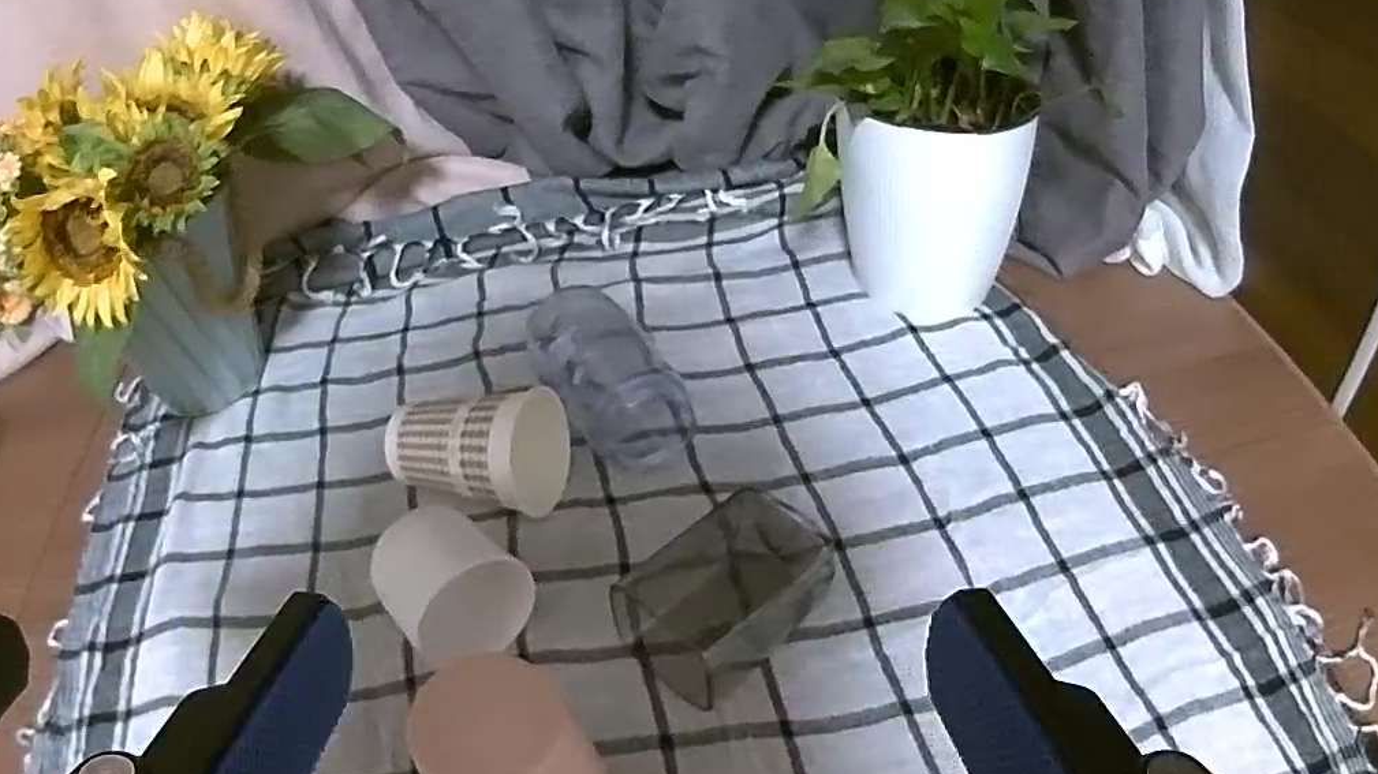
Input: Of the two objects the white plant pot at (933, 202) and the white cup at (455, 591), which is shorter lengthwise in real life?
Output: The white cup.
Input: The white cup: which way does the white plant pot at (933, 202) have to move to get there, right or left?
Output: Left.
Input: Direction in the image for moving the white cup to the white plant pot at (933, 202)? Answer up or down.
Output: Up.
